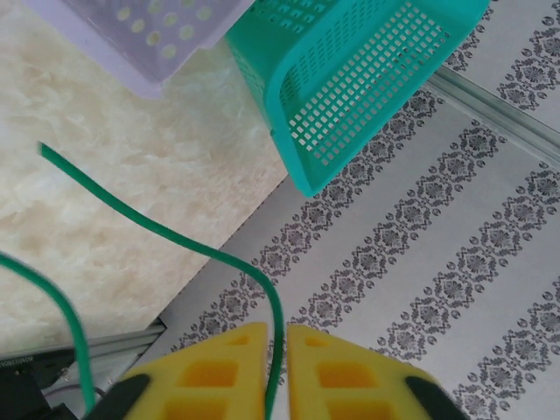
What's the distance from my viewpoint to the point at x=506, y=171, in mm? That's 609 millimeters.
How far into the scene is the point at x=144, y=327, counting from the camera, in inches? 24.2 inches, roughly.
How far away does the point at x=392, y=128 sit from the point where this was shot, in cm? It's 67.7 centimeters away.
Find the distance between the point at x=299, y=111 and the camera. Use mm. It's roughly 462 millimeters from the lens.
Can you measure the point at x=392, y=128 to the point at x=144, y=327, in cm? About 60.0 centimeters apart.
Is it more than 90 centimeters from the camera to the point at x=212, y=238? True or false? False
